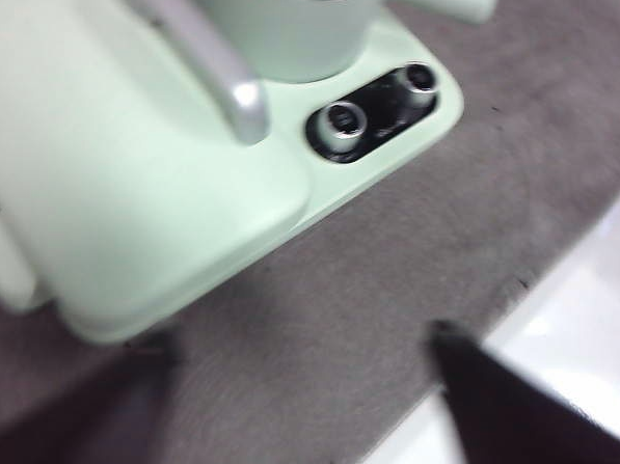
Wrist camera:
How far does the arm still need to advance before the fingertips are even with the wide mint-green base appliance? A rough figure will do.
6 inches.
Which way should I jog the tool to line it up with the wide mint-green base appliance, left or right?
Left.
